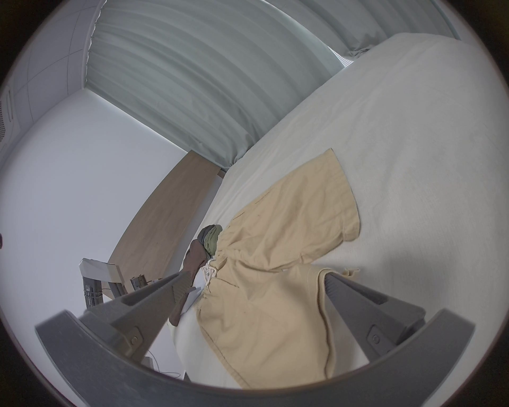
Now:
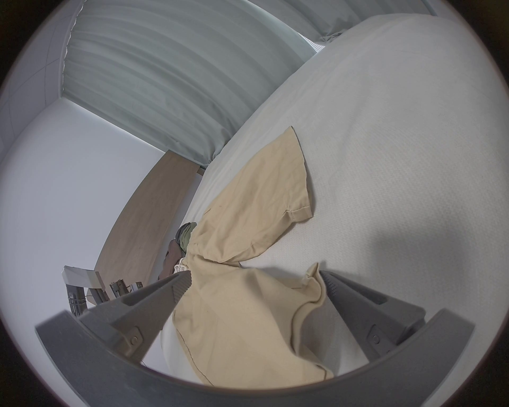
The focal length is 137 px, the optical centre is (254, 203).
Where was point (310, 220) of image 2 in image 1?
[355, 239]
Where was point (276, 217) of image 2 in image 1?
[329, 235]
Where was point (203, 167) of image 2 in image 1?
[224, 169]
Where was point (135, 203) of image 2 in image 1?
[156, 199]
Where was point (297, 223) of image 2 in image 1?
[344, 241]
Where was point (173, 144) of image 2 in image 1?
[196, 145]
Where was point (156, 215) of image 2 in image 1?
[175, 213]
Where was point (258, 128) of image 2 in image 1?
[290, 140]
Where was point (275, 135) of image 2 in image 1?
[312, 153]
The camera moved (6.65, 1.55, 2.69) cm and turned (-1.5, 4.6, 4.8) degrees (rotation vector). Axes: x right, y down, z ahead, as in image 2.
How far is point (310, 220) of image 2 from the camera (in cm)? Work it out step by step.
In image 1: (355, 239)
Lens distortion: too large to triangulate
Depth ≈ 13.5 cm
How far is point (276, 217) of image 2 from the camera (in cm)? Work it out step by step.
In image 1: (329, 235)
Lens distortion: too large to triangulate
Depth ≈ 15.0 cm
